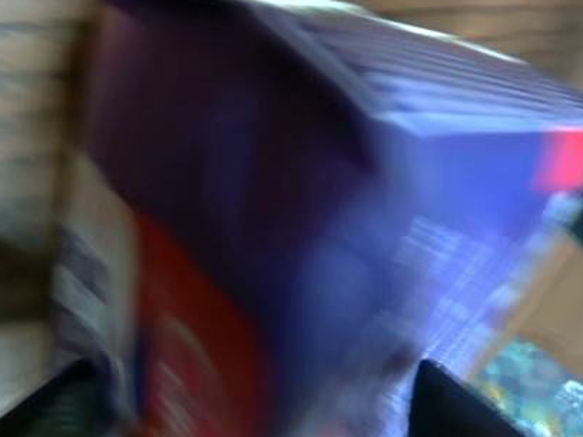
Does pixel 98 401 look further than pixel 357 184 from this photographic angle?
Yes

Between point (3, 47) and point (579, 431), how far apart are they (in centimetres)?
102.8

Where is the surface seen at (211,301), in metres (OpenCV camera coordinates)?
(-0.013, 0.013, 0.074)

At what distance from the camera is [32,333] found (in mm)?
91

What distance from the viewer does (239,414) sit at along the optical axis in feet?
0.253

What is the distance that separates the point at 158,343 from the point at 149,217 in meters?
0.023

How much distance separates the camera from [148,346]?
0.081 meters

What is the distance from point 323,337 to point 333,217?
0.067 ft

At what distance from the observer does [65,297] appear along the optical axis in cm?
8.9

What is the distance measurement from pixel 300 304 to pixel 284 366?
1.1 centimetres

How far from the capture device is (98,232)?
80 millimetres

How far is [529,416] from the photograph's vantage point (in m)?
0.900

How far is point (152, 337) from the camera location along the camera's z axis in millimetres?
80

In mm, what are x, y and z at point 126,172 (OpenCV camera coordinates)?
(-27, -8, 74)

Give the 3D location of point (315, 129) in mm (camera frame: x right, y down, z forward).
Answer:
(3, -13, 67)

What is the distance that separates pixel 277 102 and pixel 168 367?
0.160 ft

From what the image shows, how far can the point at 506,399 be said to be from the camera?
0.932m

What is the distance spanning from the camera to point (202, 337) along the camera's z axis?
76mm

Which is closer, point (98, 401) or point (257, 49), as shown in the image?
point (257, 49)

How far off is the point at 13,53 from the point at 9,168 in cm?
1.8

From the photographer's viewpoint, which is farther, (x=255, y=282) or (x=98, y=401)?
(x=98, y=401)
